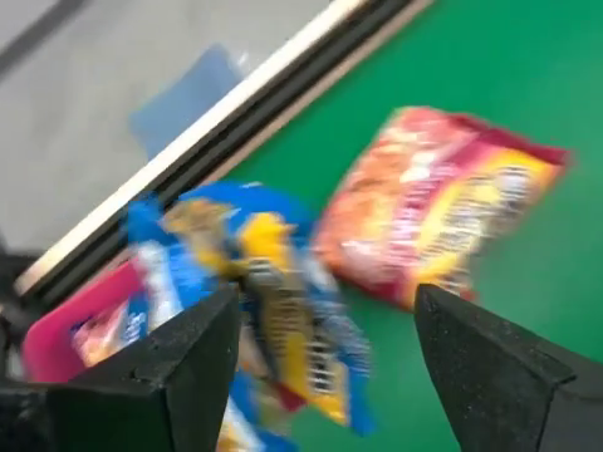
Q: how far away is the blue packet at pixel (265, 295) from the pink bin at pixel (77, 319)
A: 15.8 cm
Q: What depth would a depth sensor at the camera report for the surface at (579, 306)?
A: 26.8 cm
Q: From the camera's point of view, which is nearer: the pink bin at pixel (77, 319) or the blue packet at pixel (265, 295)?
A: the blue packet
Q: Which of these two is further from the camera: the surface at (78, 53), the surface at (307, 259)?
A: the surface at (78, 53)
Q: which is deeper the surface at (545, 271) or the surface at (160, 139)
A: the surface at (160, 139)
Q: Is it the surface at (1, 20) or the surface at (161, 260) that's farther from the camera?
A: the surface at (1, 20)
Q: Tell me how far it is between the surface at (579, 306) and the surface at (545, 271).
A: 3.0 cm
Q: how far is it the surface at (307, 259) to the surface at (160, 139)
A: 115.2 cm
